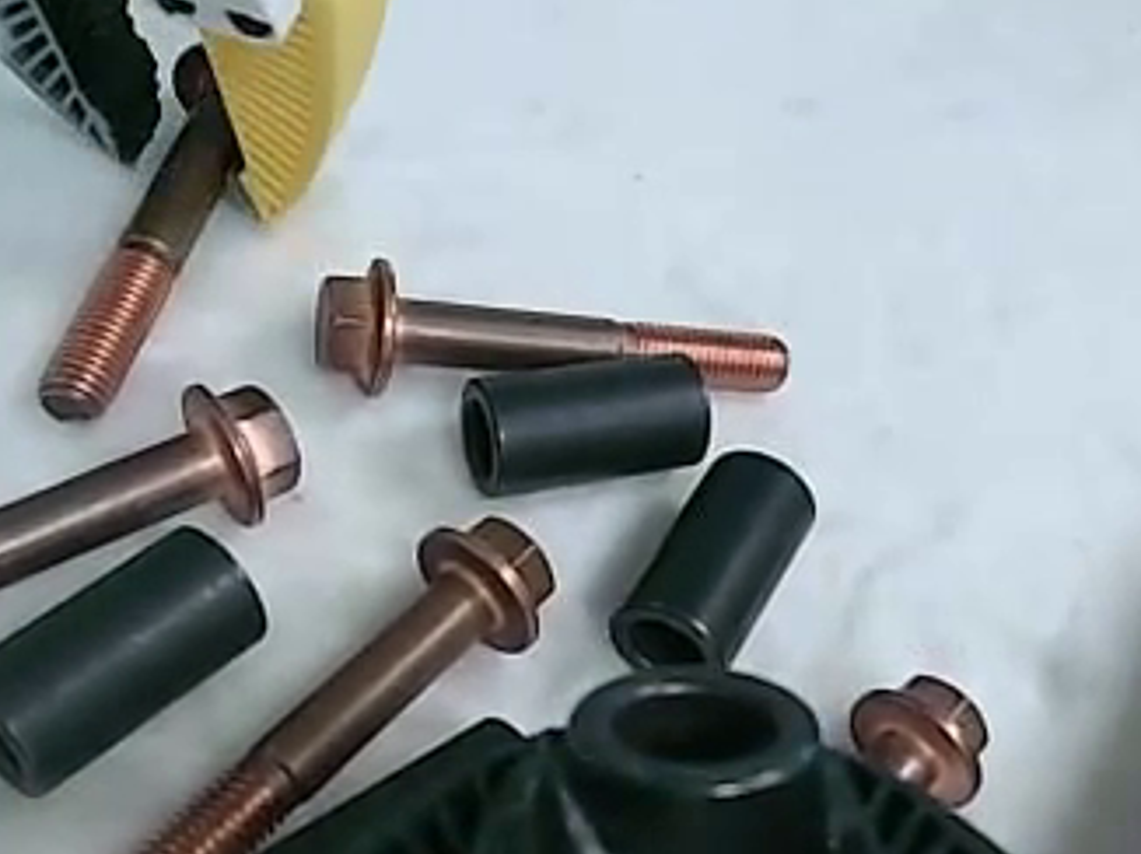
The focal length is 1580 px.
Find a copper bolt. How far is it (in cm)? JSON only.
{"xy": [372, 334], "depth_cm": 22.8}
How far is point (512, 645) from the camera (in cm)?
21.4
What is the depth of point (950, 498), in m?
0.26
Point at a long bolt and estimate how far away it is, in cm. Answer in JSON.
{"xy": [232, 456], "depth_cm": 20.9}
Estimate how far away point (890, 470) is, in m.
0.26
